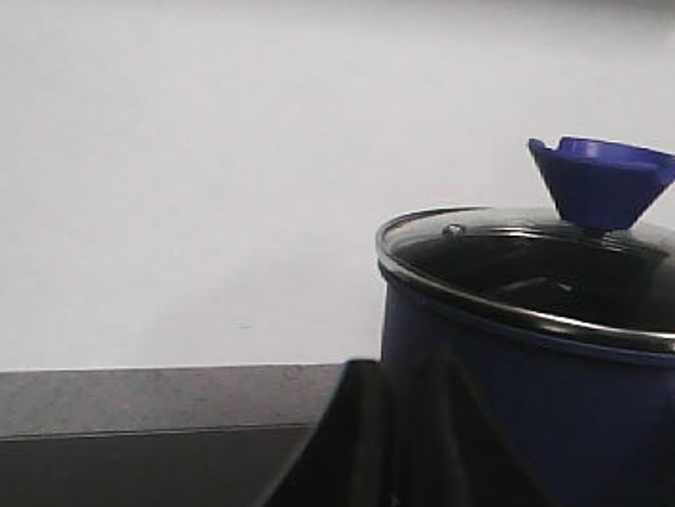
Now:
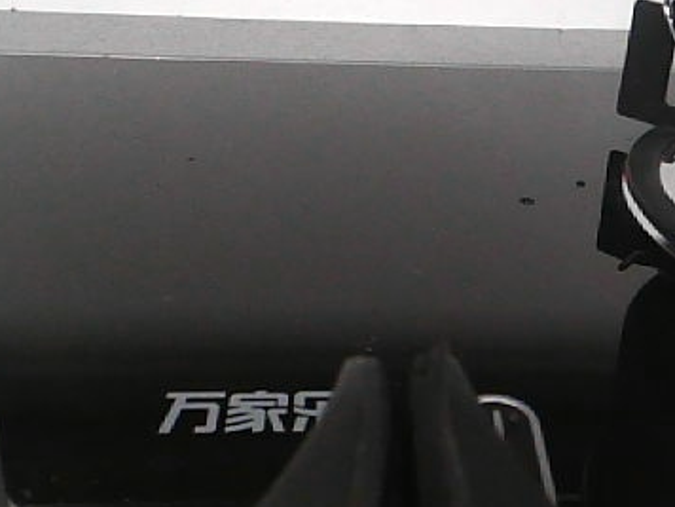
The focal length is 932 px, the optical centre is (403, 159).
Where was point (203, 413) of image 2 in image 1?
out of view
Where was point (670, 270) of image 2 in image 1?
out of view
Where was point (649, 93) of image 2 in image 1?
hidden
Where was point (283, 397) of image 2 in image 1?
out of view
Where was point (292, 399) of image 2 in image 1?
out of view
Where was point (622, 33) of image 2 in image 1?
hidden
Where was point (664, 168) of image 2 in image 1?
out of view
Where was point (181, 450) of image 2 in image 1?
out of view
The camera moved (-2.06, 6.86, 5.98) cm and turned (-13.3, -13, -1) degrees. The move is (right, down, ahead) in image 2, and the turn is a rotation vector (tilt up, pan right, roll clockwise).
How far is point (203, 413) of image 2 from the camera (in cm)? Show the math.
Match in image 1: out of view, so can't triangulate
Depth by eye ≈ 23.0 cm
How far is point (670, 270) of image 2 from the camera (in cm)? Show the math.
Match in image 1: out of view, so can't triangulate
Depth by eye ≈ 30.2 cm
